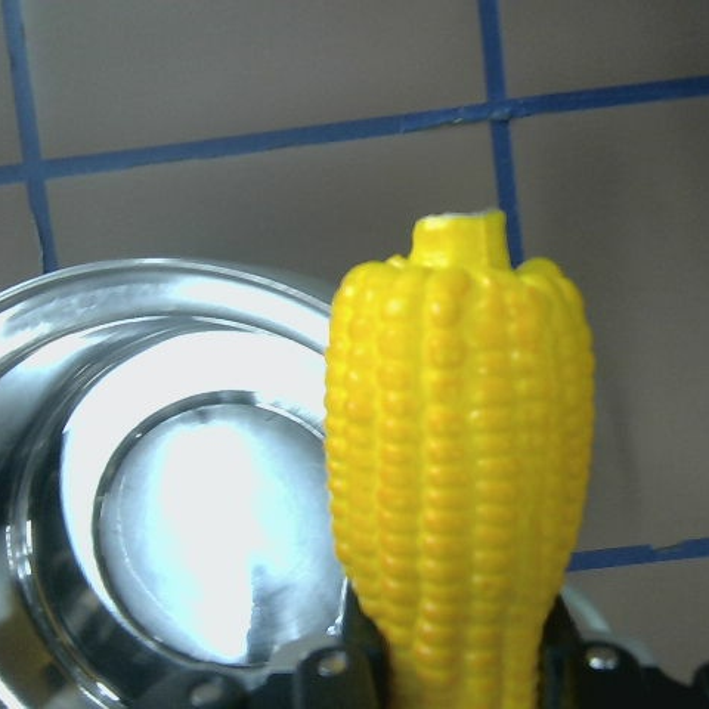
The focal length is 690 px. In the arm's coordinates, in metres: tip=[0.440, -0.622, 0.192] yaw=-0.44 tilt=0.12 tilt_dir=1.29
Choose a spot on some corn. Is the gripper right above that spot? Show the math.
Corn: at (460, 358)
Going straight down, the gripper lands at: (446, 603)
Offset right in the image ~ 0.002 m
Offset up in the image ~ 0.056 m
Image right, in the arm's axes = (cos(yaw), sin(yaw)) = (cos(-0.44), sin(-0.44)) = (0.905, -0.426)
Image up, in the arm's axes = (-sin(yaw), cos(yaw)) = (0.426, 0.905)
Move = offset right * image right + offset up * image up = 0.002 * (0.905, -0.426) + 0.056 * (0.426, 0.905) = (0.026, 0.050) m
New position = tip + move = (0.440, -0.622) + (0.026, 0.050) = (0.466, -0.572) m
Distance to move = sqrt(0.026**2 + 0.050**2) = 0.056 m
Lined up (within 0.02 m)? 0.056 >= 0.02, so no
